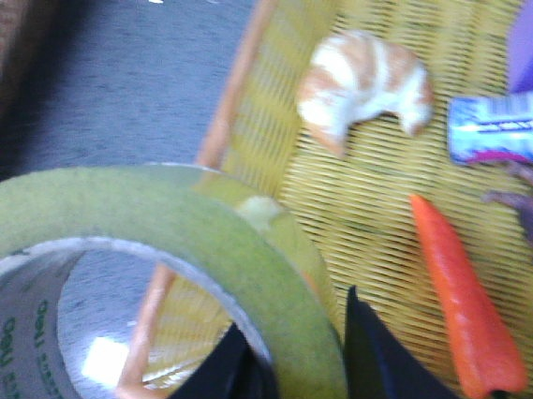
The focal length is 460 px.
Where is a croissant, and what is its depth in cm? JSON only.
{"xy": [361, 77], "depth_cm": 32.3}
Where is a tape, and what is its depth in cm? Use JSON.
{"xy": [190, 219], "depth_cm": 9.5}
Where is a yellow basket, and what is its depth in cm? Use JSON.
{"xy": [348, 200], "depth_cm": 35.3}
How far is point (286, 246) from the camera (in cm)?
10.3
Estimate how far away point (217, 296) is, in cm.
9.7
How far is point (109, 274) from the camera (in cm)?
36.1
